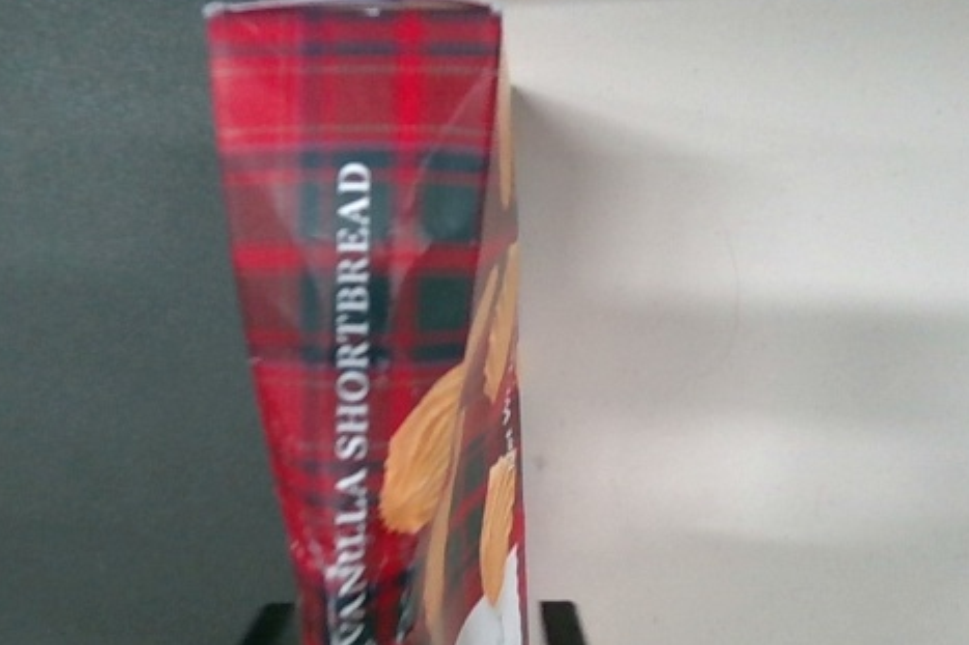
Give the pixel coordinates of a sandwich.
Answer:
This image doesn't seem to have a sandwich in it.
In the gripper's frame, what's the up/down move from the current aim to the box seen at <380, 386>? Answer in inches. Answer in a sentence.
Answer:
In the wrist camera image, the vertical offset of the box seen at <380, 386> from the gripper's pointing line is 2.4 inches up.
